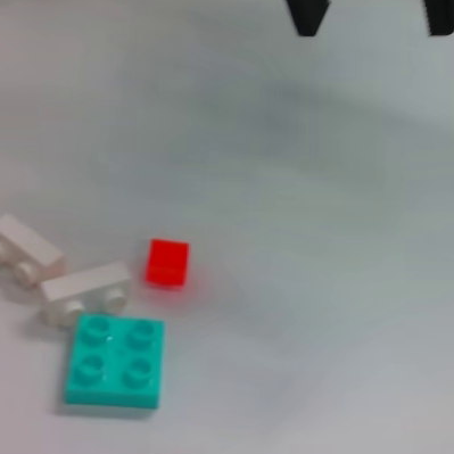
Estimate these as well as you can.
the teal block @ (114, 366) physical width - 3 centimetres
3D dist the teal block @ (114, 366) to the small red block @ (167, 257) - 5 centimetres
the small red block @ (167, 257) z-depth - 28 centimetres
